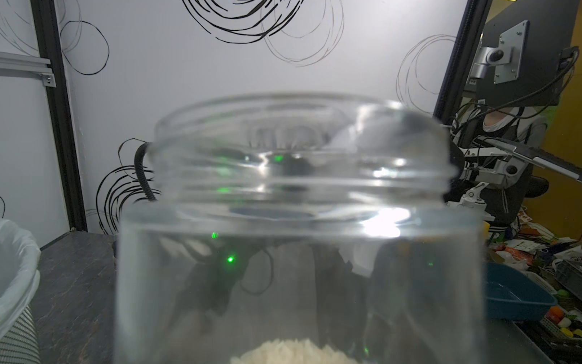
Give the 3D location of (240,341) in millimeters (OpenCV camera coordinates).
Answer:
(-17, 51, 82)

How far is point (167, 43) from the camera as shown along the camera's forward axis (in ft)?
2.031

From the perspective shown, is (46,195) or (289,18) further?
(46,195)

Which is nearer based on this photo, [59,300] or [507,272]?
[59,300]

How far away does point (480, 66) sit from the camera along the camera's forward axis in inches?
23.57

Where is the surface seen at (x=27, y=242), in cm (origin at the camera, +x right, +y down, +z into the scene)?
(-22.7, 4.9, 21.0)

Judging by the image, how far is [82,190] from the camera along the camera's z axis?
73.4 cm

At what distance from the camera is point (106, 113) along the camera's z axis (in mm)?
671

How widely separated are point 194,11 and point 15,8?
1.225 feet

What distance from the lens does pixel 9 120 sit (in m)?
0.553

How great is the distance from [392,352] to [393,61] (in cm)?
68.2

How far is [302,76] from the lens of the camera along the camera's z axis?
63.7 centimetres

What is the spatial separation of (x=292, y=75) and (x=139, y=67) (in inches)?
15.67

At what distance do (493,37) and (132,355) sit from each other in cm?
92.4

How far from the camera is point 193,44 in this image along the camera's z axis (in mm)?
619

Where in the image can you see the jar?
(295,230)

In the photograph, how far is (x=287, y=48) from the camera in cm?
61.8

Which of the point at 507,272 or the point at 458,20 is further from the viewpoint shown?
the point at 507,272
